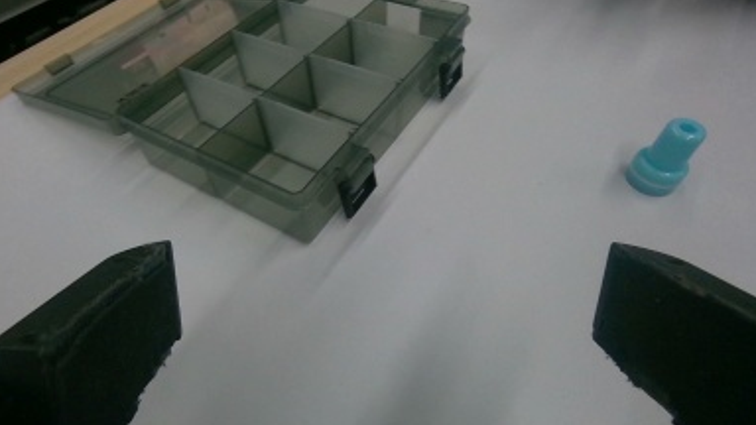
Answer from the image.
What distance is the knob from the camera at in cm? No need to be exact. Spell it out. twenty-two centimetres
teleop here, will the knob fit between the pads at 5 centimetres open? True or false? true
